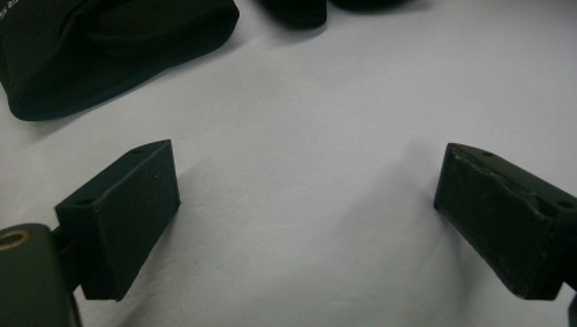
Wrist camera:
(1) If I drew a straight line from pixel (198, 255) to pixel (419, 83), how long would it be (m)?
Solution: 0.109m.
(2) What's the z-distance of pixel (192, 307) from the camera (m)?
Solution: 0.086m.
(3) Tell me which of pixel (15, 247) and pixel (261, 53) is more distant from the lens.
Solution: Pixel (261, 53).
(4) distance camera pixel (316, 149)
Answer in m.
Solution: 0.109m.
